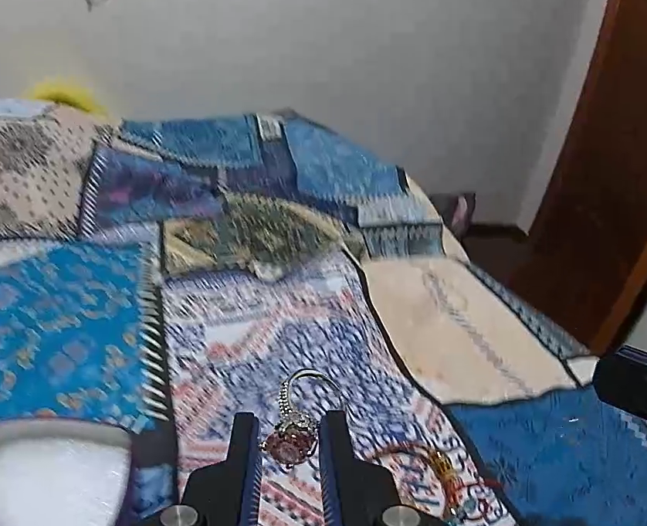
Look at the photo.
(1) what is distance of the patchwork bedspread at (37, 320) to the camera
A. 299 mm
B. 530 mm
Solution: A
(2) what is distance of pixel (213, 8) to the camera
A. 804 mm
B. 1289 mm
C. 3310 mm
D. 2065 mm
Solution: B
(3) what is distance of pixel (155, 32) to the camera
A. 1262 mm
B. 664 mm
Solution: A
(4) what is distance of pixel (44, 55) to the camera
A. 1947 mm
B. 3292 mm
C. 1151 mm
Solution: C
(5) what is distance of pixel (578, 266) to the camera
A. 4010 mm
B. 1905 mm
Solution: B
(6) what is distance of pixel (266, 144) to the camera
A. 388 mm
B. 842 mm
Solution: B
